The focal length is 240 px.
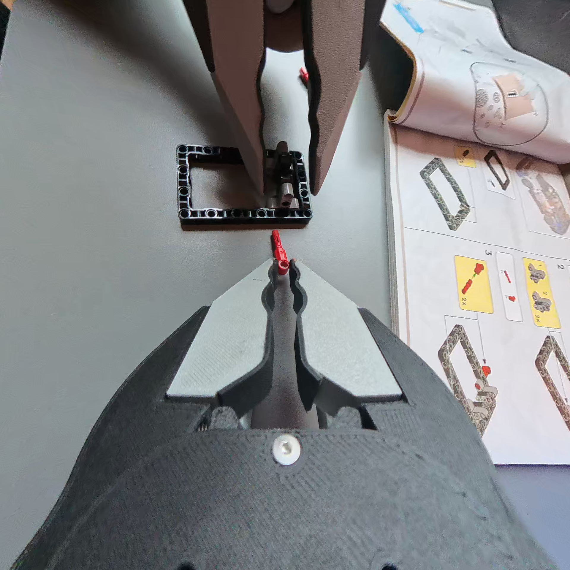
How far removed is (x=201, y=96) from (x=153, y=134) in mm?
51

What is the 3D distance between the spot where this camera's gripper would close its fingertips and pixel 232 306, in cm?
6.4

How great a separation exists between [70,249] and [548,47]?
48.0 centimetres

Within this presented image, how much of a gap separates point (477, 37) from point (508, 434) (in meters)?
0.403

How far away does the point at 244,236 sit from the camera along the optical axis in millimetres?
160

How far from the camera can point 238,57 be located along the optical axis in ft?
0.371

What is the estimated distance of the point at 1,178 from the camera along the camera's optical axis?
0.456 feet

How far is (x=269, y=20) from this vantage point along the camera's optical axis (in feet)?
0.464

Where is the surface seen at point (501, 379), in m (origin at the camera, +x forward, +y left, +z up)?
(0.166, -0.150, -0.066)

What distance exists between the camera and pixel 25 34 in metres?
0.166

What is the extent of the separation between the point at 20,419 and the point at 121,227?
0.351 ft

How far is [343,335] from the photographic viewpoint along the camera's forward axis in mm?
83

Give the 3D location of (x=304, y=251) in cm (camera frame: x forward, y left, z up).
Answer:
(16.6, -1.4, 2.3)

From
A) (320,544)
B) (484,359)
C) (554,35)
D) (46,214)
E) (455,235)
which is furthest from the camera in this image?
(554,35)

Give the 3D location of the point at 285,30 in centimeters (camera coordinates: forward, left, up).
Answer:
(14.6, 0.0, 15.5)

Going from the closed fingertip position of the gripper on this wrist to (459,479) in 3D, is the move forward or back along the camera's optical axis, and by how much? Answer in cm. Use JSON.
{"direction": "back", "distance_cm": 10.4}

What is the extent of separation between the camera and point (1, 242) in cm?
13.1

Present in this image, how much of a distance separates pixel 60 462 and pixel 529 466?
27.2 centimetres

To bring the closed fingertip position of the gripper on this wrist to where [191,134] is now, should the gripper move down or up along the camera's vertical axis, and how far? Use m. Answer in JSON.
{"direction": "up", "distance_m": 0.095}

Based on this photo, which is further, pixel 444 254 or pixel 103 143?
pixel 444 254

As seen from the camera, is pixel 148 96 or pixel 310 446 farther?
pixel 148 96

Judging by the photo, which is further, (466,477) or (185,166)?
(185,166)

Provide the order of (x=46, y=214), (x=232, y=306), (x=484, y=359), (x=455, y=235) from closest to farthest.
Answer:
(x=232, y=306)
(x=46, y=214)
(x=484, y=359)
(x=455, y=235)

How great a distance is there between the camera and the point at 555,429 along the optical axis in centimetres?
16.4

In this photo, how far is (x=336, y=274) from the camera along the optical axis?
16.7 centimetres

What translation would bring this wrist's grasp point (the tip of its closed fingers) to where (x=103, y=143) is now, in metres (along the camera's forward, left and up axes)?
(0.005, 0.119, 0.079)

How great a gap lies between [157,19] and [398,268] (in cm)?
27.6
